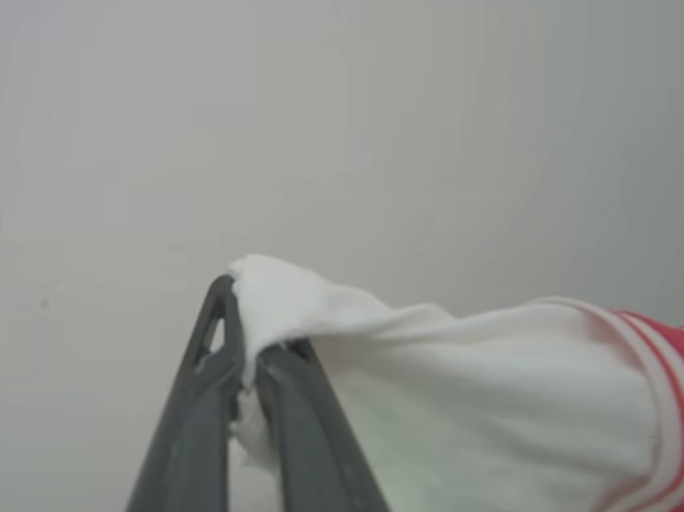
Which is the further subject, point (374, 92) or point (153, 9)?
point (374, 92)

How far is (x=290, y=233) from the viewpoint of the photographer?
424mm

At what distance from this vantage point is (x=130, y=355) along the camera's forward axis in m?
0.417

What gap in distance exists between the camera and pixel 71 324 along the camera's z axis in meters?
0.388

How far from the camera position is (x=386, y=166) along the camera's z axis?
1.419 feet

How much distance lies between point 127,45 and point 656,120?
0.497 m

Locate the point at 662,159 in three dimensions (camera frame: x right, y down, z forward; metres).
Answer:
(0.317, -0.098, 0.529)

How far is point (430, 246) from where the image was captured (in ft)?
1.566

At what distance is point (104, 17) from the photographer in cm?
31.5

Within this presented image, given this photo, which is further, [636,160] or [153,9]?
[636,160]

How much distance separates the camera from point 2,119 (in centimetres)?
31.2

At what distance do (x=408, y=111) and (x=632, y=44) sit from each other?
0.225 meters

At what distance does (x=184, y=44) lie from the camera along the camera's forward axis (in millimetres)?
341

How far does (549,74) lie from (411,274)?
0.218m

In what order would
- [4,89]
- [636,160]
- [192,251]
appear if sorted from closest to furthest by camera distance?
[4,89]
[192,251]
[636,160]

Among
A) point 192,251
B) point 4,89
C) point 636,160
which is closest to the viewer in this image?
point 4,89

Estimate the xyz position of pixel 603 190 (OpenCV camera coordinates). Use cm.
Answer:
(25.5, -6.6, 52.0)

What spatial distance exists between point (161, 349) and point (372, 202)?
235 mm

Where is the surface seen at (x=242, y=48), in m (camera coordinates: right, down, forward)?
(-0.076, -0.163, 0.357)

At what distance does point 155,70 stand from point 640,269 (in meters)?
0.541

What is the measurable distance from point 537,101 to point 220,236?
12.23 inches

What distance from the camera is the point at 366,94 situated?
0.404m

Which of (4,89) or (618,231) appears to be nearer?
(4,89)
